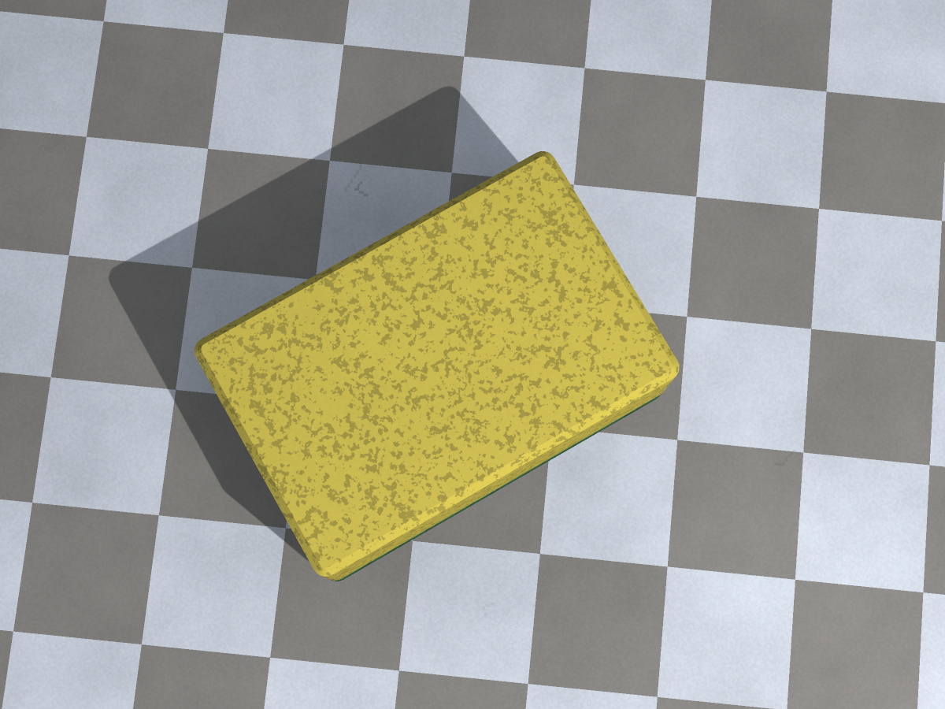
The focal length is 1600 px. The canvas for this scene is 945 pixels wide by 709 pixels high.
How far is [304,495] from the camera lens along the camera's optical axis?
0.39 m

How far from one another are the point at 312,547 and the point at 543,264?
91 mm

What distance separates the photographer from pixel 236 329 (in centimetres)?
39.8

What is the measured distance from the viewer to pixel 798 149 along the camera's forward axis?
447mm

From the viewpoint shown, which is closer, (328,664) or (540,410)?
(540,410)

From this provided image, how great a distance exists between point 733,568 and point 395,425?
0.336 feet

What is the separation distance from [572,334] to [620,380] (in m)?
0.02

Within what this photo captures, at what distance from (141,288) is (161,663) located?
10.2cm

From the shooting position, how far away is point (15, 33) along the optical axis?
1.481 ft

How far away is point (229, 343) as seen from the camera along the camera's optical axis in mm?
398

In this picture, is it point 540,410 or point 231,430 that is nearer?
point 540,410

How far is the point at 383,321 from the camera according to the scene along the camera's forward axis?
0.40 meters

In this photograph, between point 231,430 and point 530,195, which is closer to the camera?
point 530,195

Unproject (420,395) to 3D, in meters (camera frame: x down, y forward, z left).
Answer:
(0.010, 0.396, 0.013)

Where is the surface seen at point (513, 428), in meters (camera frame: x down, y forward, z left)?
(0.018, 0.394, -0.010)

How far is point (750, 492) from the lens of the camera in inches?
16.93

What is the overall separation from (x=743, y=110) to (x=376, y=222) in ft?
0.35

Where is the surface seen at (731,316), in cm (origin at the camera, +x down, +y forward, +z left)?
(-1.0, 43.8, -7.1)

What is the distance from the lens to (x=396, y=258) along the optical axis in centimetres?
40.2

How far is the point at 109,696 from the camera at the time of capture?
42.0cm

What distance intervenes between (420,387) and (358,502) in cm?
3.2
